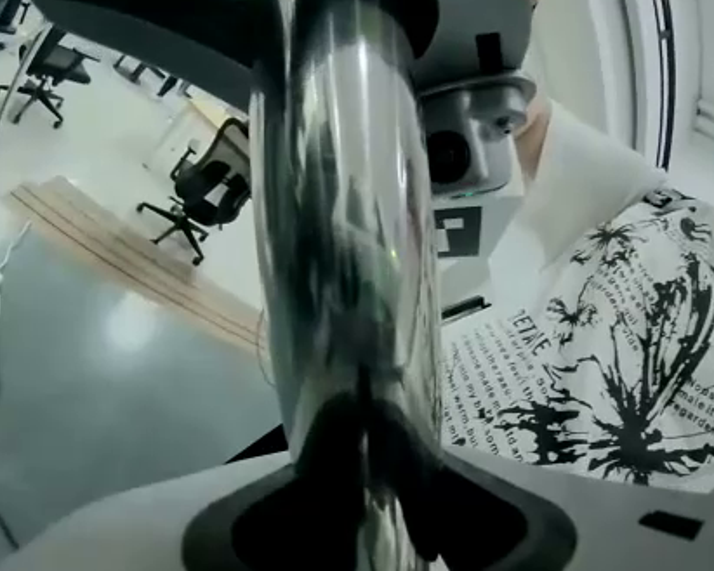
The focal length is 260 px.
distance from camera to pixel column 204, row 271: 6.2 ft
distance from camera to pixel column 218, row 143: 4.8 ft
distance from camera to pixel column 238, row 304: 6.3 ft
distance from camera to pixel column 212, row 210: 5.7 ft
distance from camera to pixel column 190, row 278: 5.4 ft
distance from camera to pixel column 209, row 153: 5.0 ft
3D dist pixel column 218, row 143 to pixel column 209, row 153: 0.4 ft
